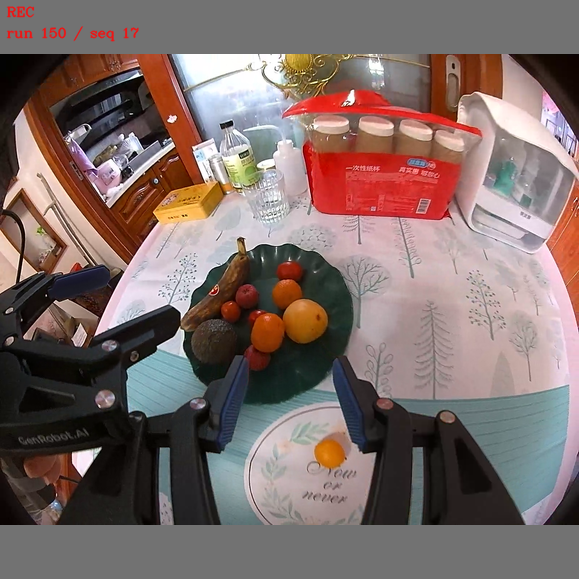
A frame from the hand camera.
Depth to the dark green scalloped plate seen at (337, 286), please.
11.6 inches
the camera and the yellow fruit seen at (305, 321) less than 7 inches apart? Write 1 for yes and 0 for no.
0
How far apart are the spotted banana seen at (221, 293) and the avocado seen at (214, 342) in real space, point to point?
3.4 inches
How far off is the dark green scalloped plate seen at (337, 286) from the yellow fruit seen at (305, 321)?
3.1 inches
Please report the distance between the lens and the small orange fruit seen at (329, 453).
7.5 inches
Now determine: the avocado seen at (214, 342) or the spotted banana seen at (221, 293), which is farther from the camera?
The spotted banana
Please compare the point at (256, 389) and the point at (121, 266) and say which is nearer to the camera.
The point at (256, 389)
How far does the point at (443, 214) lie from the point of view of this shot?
14.1 inches
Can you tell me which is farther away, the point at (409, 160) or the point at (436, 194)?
The point at (436, 194)
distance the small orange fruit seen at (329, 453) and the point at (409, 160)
16.1 inches
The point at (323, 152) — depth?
10.7 inches
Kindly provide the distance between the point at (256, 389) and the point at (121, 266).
55.9 inches
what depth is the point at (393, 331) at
10.6 inches
